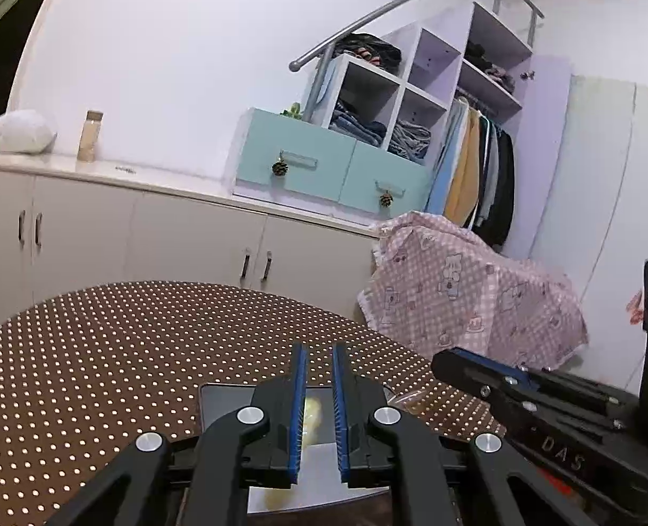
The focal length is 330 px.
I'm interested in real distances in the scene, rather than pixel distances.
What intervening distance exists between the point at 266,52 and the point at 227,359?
1.318 m

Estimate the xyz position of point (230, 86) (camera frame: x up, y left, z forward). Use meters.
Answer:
(0.733, 0.380, 1.178)

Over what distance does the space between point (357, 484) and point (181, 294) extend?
1.311 feet

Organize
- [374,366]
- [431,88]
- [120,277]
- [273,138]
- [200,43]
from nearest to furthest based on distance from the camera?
[374,366] < [120,277] < [273,138] < [200,43] < [431,88]

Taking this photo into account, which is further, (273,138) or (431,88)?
(431,88)

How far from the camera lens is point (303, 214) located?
1.008m

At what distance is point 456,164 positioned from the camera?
3.845 feet

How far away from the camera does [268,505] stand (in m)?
0.112

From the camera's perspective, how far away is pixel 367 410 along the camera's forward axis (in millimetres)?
81

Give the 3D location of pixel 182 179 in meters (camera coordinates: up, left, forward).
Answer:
(0.298, 0.499, 1.062)

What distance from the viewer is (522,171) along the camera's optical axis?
1314mm

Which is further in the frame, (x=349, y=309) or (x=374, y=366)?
(x=349, y=309)

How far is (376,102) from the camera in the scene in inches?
47.96

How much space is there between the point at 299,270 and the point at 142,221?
0.514m

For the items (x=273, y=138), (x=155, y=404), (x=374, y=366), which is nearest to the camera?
(x=155, y=404)

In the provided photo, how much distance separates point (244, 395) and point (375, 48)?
1.244 m

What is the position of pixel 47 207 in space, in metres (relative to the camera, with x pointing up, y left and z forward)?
(0.169, 0.806, 0.694)

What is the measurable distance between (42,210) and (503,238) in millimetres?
1792

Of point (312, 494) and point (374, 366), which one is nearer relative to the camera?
point (312, 494)

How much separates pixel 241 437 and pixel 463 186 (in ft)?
4.333

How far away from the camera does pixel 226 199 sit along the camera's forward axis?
0.906 metres

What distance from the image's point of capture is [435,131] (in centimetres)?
123.0

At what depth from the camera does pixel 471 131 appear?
1182mm
